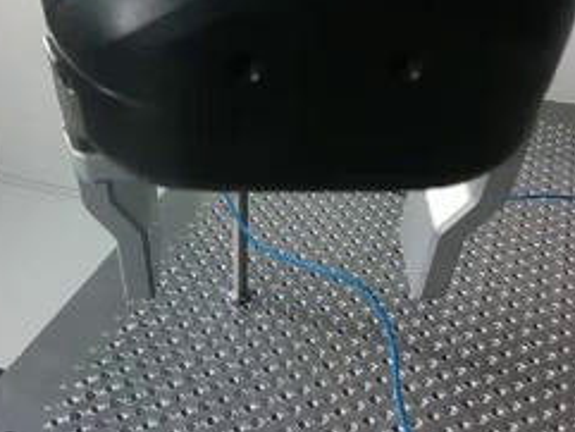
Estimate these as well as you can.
Which one's nearer, point (492, 270) or point (249, 392)?

point (249, 392)

Distance between point (249, 392) and point (363, 371) please
Use centimetres. Leave out the unit.

8.7

Give me the range from the camera to the thin upright metal post near (237, 249). Use centimetres. Leave out the unit.

56.8

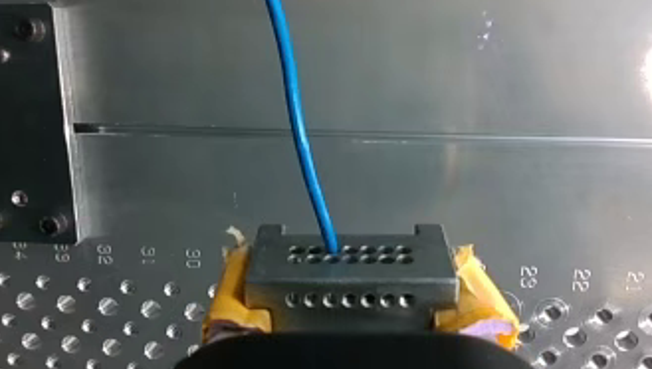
Distance between point (623, 139) and point (607, 46) please
Use centimetres. Leave out the unit.

3.5

Give me the range from the camera to point (10, 179). Use centimetres. Leave out the unit.

25.8

